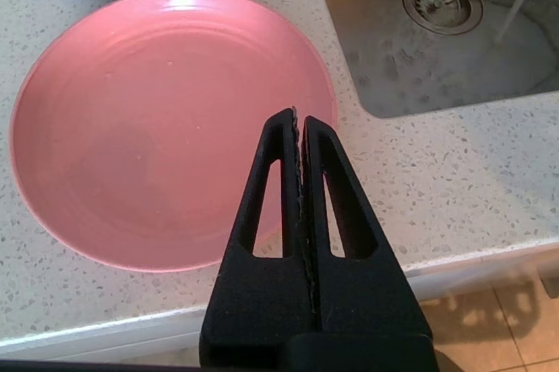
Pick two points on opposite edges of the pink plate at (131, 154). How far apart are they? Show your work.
Real size ≈ 20.5 cm
Opposite edges: (61, 240), (257, 3)
Size in the image = √((257 − 61)² + (240 − 3)²) = 308 px
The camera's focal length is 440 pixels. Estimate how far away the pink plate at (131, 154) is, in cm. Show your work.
Distance from the camera = focal length × real size / size in the image = 440 × 20.5 / 308 = 29.3 cm
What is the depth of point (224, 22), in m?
0.323
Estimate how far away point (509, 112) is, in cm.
31.1
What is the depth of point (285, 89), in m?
0.308
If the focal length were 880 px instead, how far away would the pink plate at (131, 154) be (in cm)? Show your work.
Distance from the camera = focal length × real size / size in the image = 880 × 20.5 / 308 = 58.6 cm
